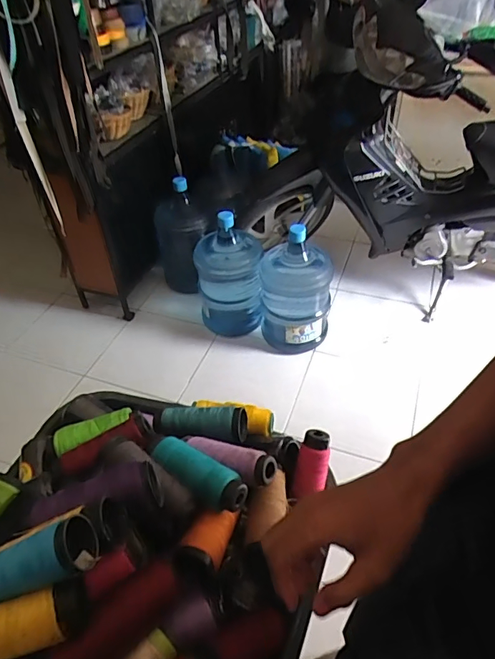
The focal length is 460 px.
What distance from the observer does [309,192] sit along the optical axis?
72.18 inches

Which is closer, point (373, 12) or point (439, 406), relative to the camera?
point (373, 12)

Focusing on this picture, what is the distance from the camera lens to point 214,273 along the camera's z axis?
5.336 feet

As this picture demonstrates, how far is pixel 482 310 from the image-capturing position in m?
1.918

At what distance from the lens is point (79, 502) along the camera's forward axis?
0.400 meters

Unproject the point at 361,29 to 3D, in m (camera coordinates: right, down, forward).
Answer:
(0.346, -0.910, 1.385)

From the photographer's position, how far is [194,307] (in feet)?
6.376

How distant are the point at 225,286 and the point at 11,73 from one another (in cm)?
88.5

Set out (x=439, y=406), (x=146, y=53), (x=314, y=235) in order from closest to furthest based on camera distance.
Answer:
(x=146, y=53), (x=439, y=406), (x=314, y=235)

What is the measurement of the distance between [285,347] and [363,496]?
1439mm

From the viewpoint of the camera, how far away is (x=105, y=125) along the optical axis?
1455 mm

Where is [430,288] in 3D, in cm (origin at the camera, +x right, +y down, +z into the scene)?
(77.7, -17.4, 193.3)

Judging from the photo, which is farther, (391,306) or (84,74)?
(391,306)

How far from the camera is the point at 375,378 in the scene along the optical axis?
1.746 m

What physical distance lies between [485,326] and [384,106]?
1.004 m

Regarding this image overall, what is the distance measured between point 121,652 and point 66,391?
1.391 meters

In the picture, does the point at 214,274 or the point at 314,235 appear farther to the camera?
the point at 314,235

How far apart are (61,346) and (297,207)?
1.104 m

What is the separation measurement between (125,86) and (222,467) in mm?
1519

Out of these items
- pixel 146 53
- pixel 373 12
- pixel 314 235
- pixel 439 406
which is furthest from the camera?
pixel 314 235

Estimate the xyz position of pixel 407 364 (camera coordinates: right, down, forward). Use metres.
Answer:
(0.632, 0.137, 1.804)

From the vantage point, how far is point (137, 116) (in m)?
1.701

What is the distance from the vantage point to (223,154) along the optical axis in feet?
6.893
